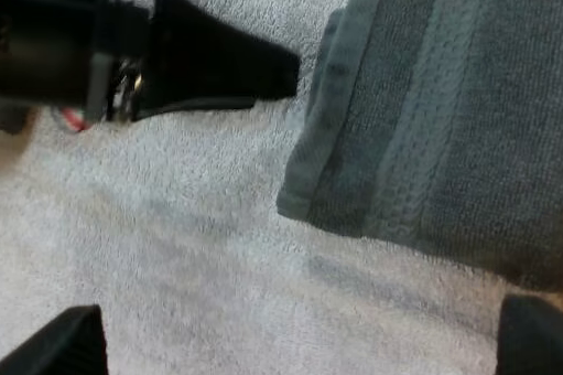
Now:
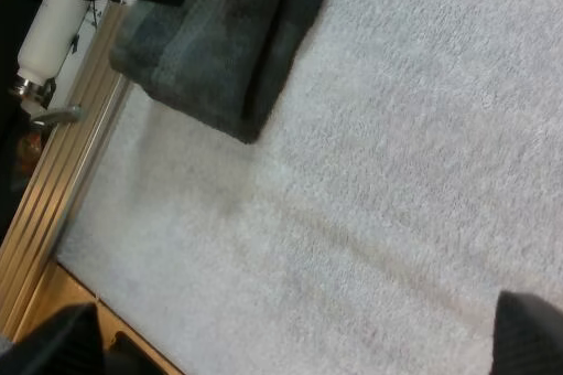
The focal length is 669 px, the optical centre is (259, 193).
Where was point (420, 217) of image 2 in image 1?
[201, 187]
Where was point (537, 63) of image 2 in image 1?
[289, 20]
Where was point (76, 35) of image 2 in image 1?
out of view
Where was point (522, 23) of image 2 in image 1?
out of view
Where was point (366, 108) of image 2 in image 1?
hidden
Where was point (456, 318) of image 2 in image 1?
[247, 281]
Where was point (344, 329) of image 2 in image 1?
[142, 313]
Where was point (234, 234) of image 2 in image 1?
[14, 234]
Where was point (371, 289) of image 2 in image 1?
[164, 267]
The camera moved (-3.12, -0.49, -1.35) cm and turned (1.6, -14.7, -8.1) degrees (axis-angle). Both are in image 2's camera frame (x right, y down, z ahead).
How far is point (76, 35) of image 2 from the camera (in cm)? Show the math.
Match in image 1: out of view, so can't triangulate
Estimated depth ≈ 73.4 cm
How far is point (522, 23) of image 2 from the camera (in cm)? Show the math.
Match in image 1: out of view, so can't triangulate
Estimated depth ≈ 41.2 cm
